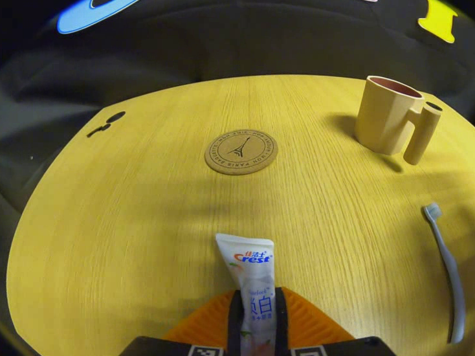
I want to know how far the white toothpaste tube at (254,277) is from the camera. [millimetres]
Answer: 130 millimetres.
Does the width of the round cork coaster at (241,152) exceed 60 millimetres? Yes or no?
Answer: Yes.
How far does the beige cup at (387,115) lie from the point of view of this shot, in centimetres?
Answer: 18.4 centimetres.
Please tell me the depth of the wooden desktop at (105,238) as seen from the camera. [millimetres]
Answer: 184 millimetres.
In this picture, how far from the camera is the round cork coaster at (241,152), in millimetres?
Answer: 248 millimetres.
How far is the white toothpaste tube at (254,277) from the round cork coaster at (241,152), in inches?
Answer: 6.9 inches.
